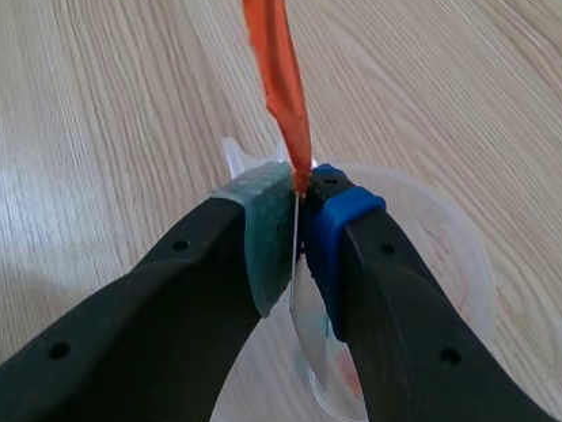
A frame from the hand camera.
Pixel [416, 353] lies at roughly 7 cm from the camera.
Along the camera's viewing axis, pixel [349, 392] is 23 cm out.
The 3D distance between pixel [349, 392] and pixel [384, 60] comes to 18 cm.
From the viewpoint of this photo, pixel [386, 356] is 7 cm away.
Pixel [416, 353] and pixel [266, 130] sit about 24 cm from each other.
